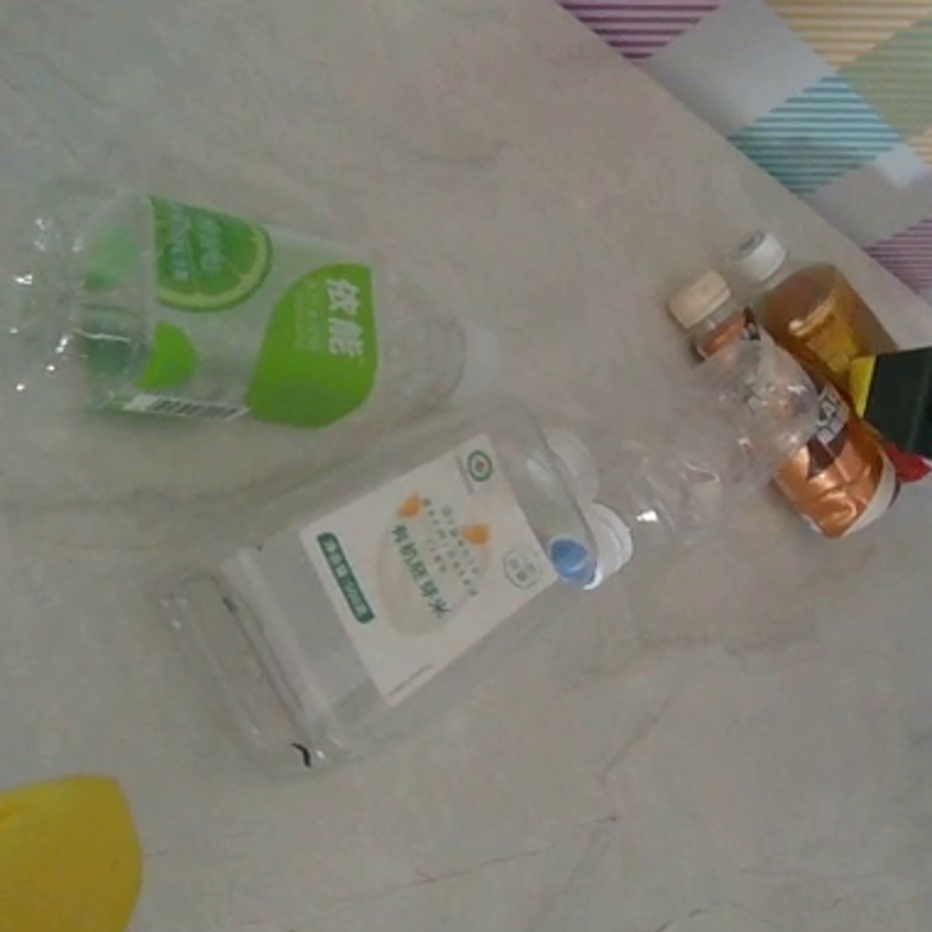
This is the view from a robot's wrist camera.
Which way along the left-right axis of the frame is the hand from the green-label bottle @ (x=209, y=314)? Answer: Right.
Down or up in the picture: which way must the white-label bottle @ (x=414, y=585) go to end up at the green-label bottle @ (x=209, y=314)? Answer: Up.
If the white-label bottle @ (x=414, y=585) were picked up and set down at the green-label bottle @ (x=209, y=314), which way would it have moved across the image: left or right? Answer: Left.
